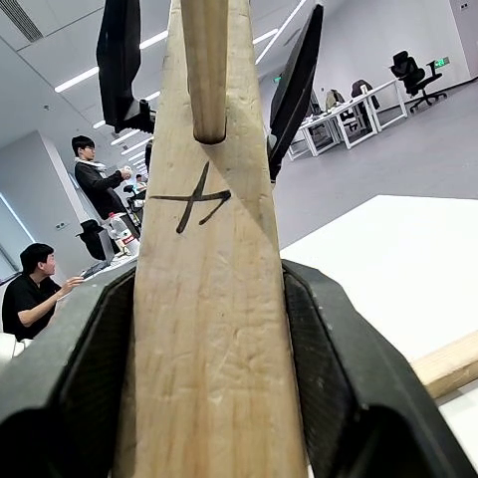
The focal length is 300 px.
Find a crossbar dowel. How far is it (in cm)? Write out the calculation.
Location: (207, 70)
Edge pixels: (187, 72), (226, 72)
Size in the image = 226 − 187 = 39 px
Physical size ≈ 1.0 cm
Depth = focal length × physical size / size in the image = 300 × 1.0 / 39 = 7.7 cm
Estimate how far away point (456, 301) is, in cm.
38.1
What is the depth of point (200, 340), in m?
0.07
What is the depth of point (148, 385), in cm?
7.1
